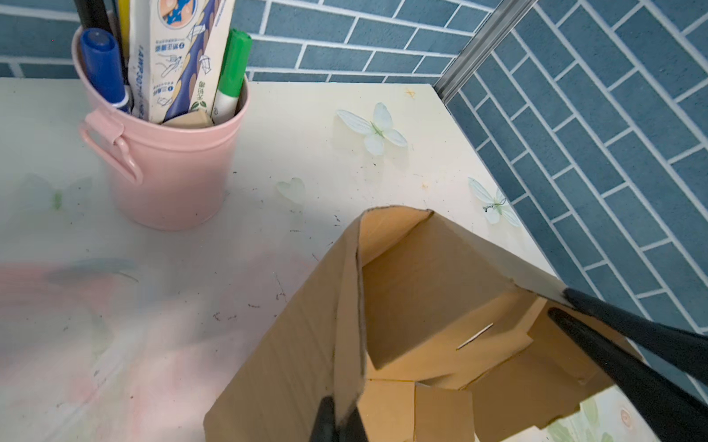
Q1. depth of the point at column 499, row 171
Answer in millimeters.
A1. Approx. 638 mm.

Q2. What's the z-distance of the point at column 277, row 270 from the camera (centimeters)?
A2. Approx. 28.3 cm.

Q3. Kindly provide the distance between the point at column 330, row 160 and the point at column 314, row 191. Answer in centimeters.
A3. Approx. 5.7 cm.

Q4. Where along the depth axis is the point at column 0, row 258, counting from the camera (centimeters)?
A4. Approx. 19.0 cm.

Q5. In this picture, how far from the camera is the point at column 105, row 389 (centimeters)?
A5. Approx. 18.5 cm.

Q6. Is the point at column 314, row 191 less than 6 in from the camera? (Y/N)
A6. N.

